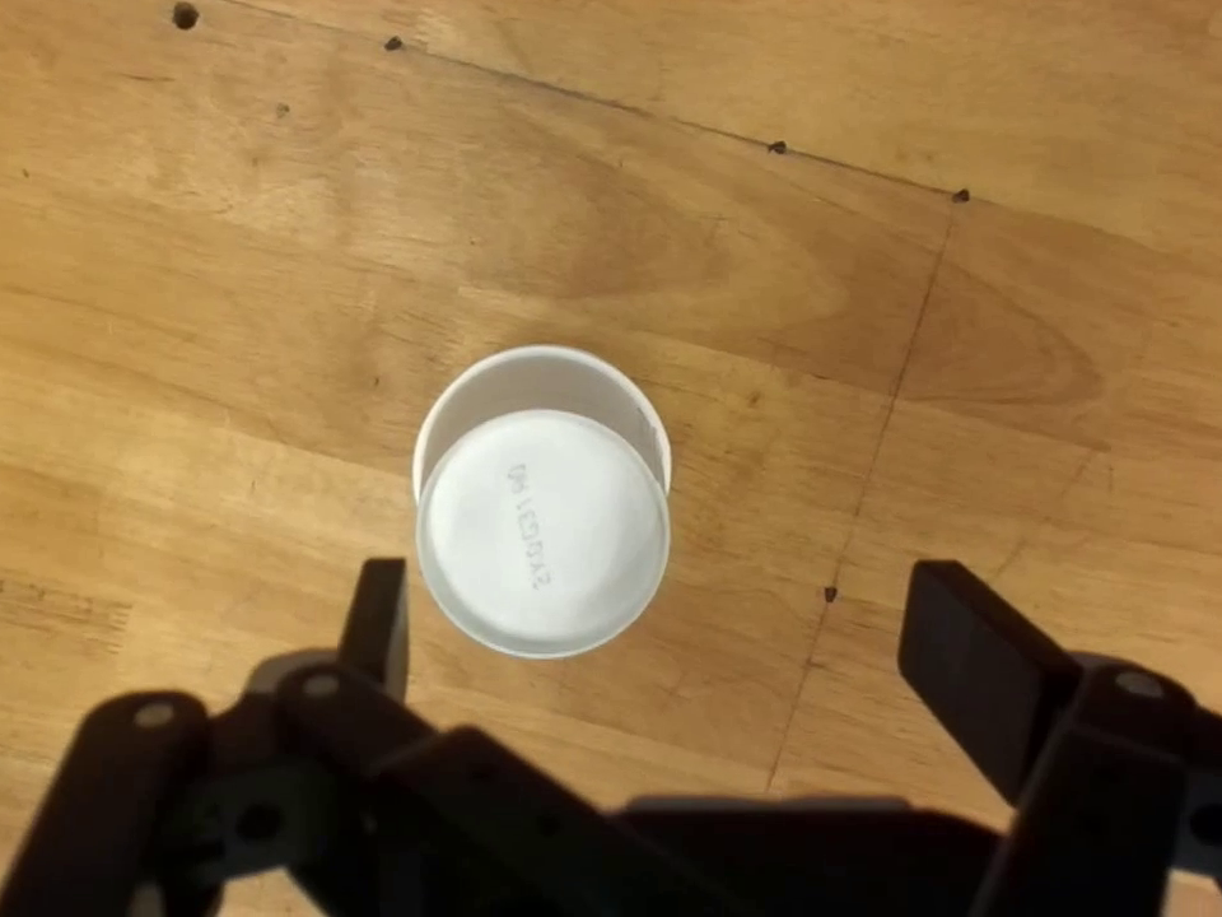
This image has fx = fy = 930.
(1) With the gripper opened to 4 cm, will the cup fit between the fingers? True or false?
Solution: False
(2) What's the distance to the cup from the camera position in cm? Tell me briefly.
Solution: Around 24.2 cm.
